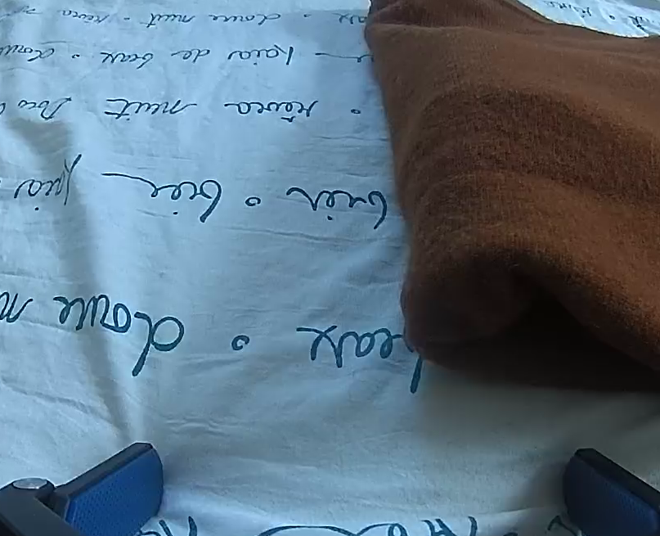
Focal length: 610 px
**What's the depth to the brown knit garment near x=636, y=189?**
around 6.3 in

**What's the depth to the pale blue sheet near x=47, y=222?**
around 8.2 in

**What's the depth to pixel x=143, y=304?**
around 7.0 in

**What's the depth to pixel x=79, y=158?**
around 9.3 in

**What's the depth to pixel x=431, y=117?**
around 7.0 in

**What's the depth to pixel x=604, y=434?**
around 5.4 in

